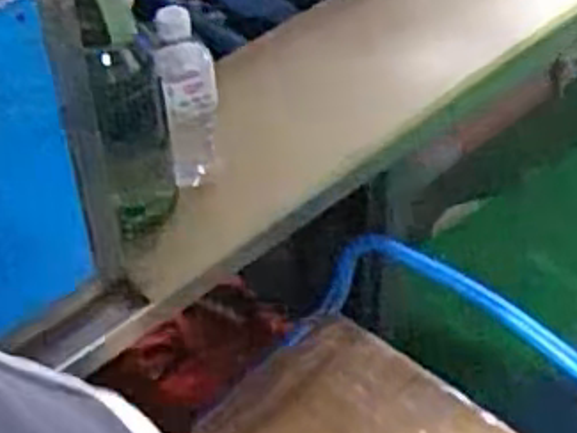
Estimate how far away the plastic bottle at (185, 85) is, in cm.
108.3
